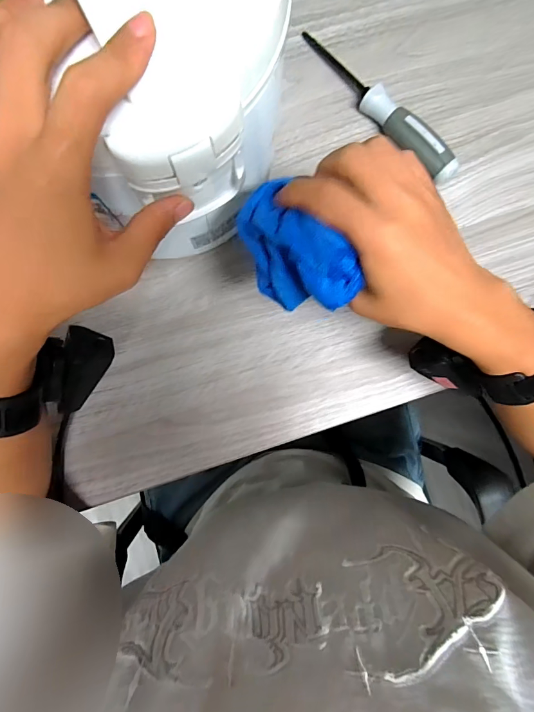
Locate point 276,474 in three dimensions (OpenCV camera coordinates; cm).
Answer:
(1.2, 15.0, 47.4)

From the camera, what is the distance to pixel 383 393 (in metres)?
0.375

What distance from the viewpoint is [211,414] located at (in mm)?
367

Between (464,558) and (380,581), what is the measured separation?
0.064m

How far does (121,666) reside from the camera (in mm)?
211

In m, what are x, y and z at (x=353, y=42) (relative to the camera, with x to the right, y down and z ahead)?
(0.089, -0.323, 0.399)

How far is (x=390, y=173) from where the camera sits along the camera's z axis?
8.51 inches

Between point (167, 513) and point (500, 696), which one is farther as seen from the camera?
point (167, 513)

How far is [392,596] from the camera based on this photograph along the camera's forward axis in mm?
238

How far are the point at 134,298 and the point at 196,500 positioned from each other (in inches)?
11.77

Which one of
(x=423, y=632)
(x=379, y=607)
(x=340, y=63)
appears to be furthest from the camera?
(x=340, y=63)

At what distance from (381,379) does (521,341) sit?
145 millimetres

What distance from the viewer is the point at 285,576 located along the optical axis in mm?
269

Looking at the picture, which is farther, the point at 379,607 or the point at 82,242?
the point at 379,607

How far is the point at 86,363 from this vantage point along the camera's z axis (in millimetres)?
258

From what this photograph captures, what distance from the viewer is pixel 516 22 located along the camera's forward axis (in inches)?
15.92

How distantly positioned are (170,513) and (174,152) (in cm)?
47.6

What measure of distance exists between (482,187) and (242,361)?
306mm

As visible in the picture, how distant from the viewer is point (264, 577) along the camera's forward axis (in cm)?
26.7

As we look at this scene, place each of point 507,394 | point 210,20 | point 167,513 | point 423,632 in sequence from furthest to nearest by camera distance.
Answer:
point 167,513 → point 507,394 → point 423,632 → point 210,20

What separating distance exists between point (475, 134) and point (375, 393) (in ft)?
0.946

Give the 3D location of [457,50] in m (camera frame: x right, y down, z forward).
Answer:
(0.197, -0.315, 0.398)

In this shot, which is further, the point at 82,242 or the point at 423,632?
the point at 423,632
